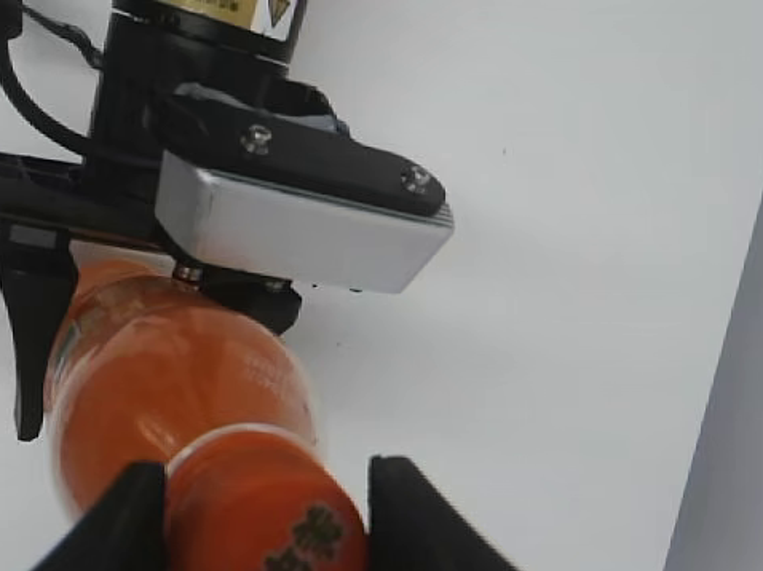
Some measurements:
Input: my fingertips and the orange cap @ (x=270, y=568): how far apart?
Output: 0.5 inches
